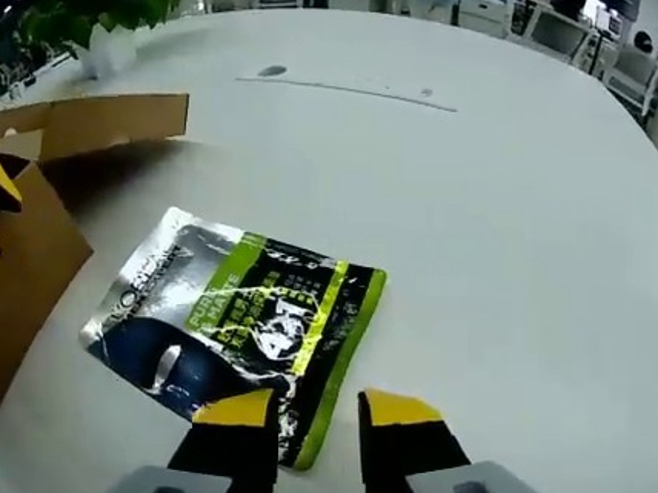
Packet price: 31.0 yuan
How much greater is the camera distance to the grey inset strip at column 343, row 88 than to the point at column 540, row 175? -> Around 9.9 centimeters
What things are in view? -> A shiny packet, an open cardboard box, a white table, a green plant in a white pot, background furniture and a gripper are in view.
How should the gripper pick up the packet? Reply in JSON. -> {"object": "shiny flat packet", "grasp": "pinch an edge gently", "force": "light", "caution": "avoid tearing or puncturing it"}
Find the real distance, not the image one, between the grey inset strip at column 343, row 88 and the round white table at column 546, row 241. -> Around 28.2 centimeters
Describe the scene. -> A shiny silver, black and green packet lies on a white table in front of a gripper with yellow-tipped fingers. An open cardboard box sits to the left, with a leafy plant in a white pot behind it. White furniture is visible in the background.
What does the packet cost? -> The packet costs 31.0 yuan.
